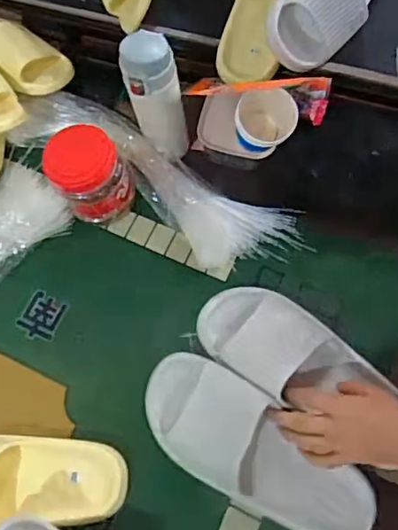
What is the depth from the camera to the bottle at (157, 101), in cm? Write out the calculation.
Edge pixels: (141, 29), (173, 158)
True span across the view ≈ 17.0 cm
Span in pixels = √((173 − 141)² + (158 − 29)²) = 133 px
Focal length ≈ 540 px
Depth = focal length × true span / span in pixels = 540 × 17.0 / 133 = 69.0 cm
